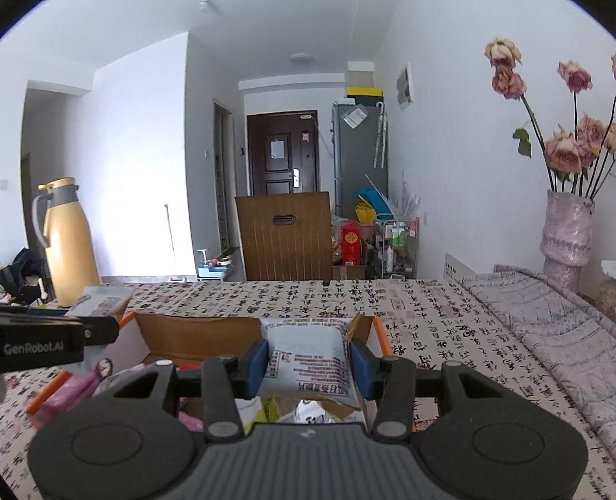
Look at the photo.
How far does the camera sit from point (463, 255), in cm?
120.1
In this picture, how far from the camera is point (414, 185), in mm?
1923
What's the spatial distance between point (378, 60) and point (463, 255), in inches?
105.4
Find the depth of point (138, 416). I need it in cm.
5.3
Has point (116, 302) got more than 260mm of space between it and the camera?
Nope
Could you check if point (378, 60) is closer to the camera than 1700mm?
Nope
